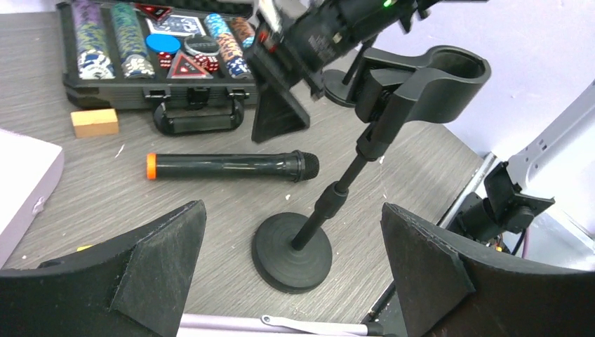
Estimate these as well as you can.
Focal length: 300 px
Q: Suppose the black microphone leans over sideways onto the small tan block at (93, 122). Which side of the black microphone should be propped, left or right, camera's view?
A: left
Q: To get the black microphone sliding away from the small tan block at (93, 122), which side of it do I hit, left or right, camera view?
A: left
